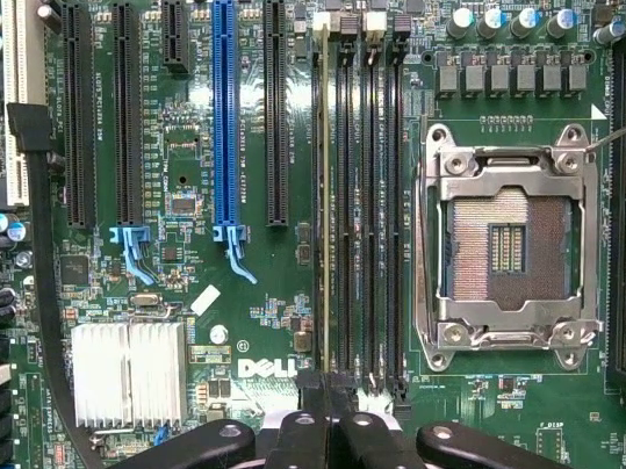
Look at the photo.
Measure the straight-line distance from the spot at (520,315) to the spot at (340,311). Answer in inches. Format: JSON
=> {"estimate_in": 2.9}
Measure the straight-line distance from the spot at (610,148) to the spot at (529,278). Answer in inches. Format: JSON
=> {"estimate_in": 2.6}
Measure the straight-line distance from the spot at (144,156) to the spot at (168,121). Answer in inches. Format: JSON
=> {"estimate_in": 0.7}
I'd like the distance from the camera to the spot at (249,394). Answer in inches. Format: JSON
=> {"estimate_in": 7.6}
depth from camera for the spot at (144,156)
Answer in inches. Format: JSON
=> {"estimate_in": 7.5}
